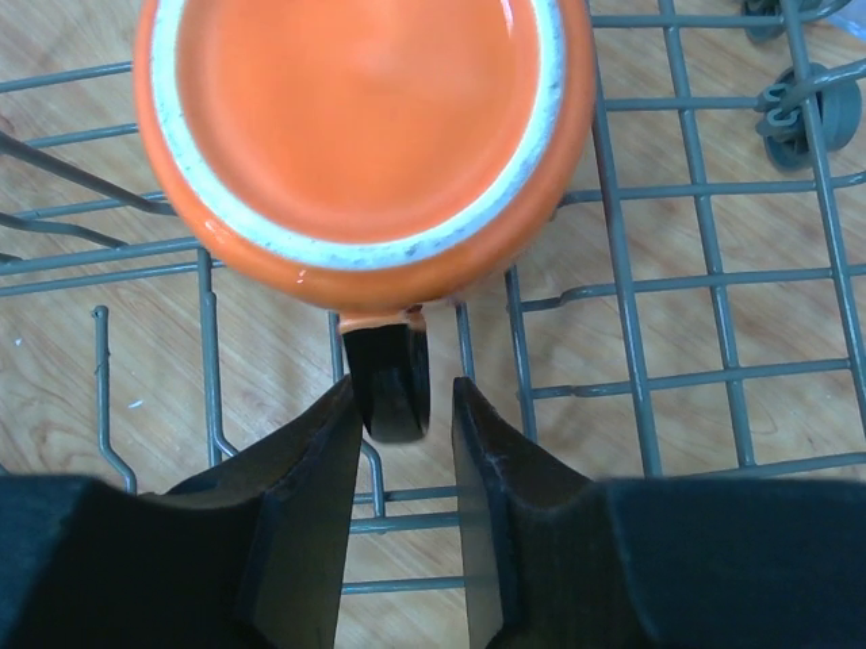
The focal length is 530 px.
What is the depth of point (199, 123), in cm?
8.8
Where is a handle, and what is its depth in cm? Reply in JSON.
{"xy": [386, 386], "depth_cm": 10.7}
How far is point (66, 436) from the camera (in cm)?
22.4
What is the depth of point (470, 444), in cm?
9.7
